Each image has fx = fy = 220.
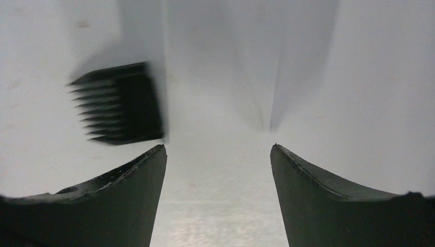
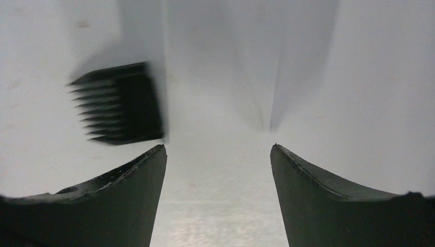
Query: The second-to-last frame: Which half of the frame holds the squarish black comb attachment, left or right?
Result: Left.
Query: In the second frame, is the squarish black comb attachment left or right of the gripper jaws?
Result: Left.
